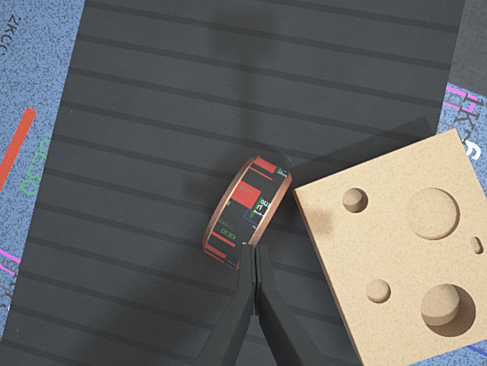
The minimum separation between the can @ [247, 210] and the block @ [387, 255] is 0.5 cm.
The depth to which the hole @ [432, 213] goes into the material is 0.5 cm.
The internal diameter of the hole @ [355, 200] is 1.9 cm.
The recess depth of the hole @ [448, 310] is 2.1 cm.
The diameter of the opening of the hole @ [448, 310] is 3.7 cm.
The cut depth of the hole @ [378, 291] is 0.6 cm.
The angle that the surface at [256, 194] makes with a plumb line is 69°.
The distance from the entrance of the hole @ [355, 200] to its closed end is 1.5 cm.
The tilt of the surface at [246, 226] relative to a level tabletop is 9°.
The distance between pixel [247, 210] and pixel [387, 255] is 11.0 cm.
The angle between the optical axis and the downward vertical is 7°.
